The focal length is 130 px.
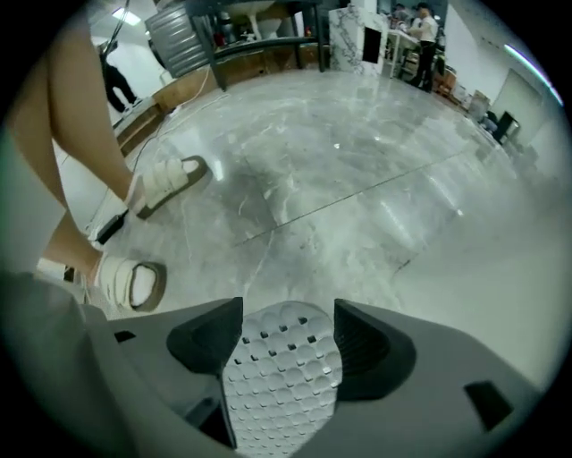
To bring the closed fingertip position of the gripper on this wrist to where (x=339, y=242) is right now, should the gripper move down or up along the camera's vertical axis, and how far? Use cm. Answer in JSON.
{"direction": "up", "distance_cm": 3.9}

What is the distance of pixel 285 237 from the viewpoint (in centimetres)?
21.6

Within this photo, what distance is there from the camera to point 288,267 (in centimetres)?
19.7

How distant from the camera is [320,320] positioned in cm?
15.6

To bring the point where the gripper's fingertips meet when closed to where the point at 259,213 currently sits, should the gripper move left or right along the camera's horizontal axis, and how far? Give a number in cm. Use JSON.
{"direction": "left", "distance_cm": 4.1}

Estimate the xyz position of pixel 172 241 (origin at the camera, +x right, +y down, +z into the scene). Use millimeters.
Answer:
(-240, 16, 234)

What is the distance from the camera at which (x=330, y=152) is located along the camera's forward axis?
0.911 ft

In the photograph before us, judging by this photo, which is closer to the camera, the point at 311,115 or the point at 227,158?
the point at 227,158

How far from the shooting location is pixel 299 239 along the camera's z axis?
212 mm

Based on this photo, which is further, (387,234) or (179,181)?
(179,181)

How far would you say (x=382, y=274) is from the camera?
177mm

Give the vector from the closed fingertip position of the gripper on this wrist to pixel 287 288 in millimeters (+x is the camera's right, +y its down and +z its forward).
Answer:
(8, 24, 79)

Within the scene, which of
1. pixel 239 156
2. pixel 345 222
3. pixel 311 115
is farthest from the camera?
pixel 311 115

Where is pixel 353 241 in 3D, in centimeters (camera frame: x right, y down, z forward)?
(10.6, 1.1, 20.1)

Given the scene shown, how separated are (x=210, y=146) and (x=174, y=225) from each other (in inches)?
11.10

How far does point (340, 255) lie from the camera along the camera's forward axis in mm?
196

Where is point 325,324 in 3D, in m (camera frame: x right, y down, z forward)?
(0.051, 0.117, 0.153)

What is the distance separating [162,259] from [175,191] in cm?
16.7

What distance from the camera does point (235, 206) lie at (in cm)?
24.9

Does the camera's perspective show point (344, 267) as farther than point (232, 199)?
No

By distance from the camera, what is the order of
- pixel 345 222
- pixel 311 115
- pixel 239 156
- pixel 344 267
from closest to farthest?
pixel 344 267
pixel 345 222
pixel 239 156
pixel 311 115

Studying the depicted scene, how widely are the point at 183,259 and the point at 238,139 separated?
1.180ft

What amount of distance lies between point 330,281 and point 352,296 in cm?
4.0

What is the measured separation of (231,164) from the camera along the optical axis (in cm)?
30.0

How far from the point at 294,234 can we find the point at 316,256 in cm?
4.9

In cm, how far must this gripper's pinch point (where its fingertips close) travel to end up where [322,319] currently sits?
9.4

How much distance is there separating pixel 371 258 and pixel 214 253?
0.255m
